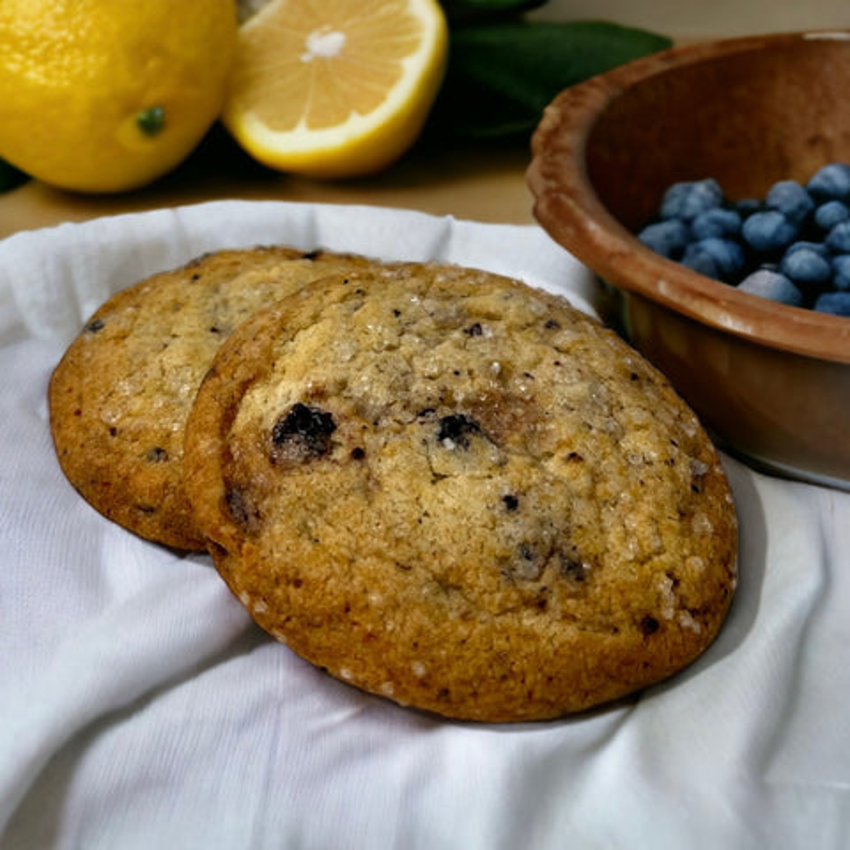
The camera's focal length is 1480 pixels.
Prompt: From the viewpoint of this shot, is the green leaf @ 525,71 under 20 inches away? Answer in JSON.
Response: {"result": true}

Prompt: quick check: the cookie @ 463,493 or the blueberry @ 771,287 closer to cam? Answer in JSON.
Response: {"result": "cookie"}

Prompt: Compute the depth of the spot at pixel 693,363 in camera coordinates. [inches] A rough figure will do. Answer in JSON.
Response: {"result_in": 11}

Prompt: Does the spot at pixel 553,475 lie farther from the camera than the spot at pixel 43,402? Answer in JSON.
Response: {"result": false}

